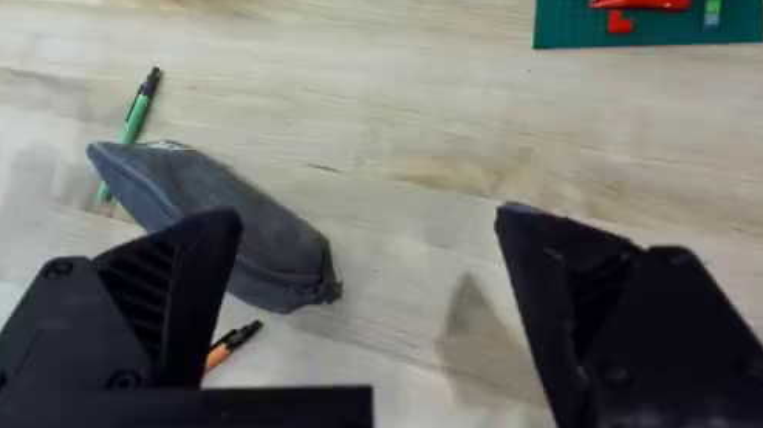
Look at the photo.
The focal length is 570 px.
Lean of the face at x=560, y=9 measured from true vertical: 87 degrees
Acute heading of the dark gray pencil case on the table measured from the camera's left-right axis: 37 degrees
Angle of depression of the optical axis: 68 degrees
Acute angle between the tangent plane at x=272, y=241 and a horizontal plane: 55 degrees
